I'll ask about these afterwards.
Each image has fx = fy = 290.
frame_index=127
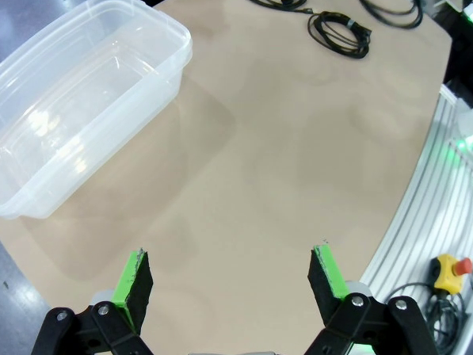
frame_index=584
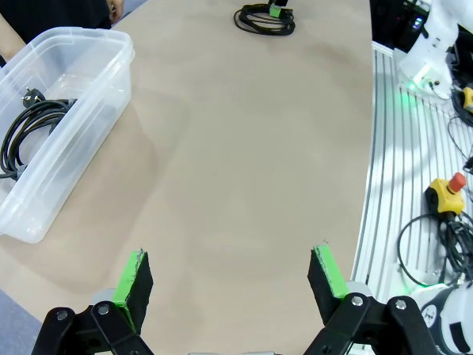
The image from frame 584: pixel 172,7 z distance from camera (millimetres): 624
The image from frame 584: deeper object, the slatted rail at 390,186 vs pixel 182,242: slatted rail at 390,186
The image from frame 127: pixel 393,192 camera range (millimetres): 435
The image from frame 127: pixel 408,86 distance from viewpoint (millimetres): 536
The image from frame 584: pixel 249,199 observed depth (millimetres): 379
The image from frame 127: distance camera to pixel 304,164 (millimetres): 425
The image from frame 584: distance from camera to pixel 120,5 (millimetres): 762
